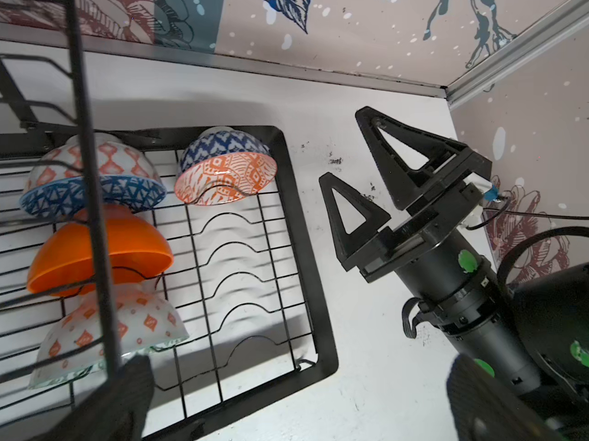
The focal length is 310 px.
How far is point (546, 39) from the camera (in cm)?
57.5
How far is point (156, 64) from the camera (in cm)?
42.5
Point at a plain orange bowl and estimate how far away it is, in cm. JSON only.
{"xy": [67, 257], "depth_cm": 23.4}
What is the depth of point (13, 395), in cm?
27.8
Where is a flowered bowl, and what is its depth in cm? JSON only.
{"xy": [237, 149], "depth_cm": 30.9}
